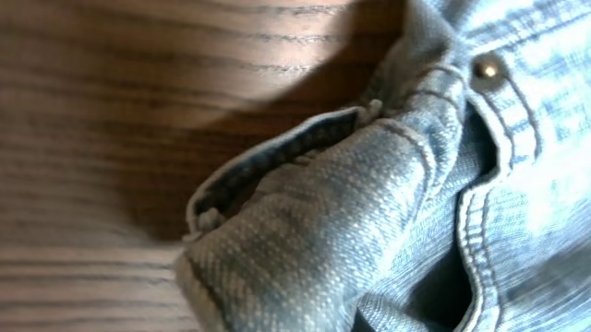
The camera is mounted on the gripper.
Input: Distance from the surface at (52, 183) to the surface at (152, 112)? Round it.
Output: 3 centimeters
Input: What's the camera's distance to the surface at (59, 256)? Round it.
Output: 9 centimeters
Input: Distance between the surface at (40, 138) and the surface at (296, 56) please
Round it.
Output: 7 centimeters
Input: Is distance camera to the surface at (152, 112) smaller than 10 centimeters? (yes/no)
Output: yes
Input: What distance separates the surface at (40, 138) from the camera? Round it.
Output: 8 centimeters
